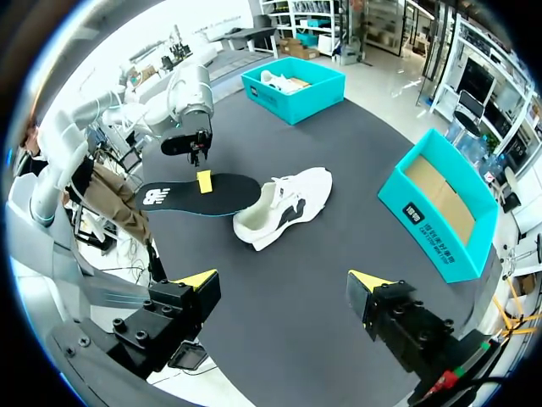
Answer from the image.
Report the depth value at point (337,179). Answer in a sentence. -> Its depth is about 505 mm.
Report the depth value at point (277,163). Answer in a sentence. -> Its depth is about 556 mm.
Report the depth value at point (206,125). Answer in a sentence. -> Its depth is about 316 mm.
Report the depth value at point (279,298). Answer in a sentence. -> Its depth is about 395 mm.
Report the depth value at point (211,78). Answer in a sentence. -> Its depth is about 1017 mm.
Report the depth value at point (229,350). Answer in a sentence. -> Its depth is about 345 mm.
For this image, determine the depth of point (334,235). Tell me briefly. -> Close to 441 mm.
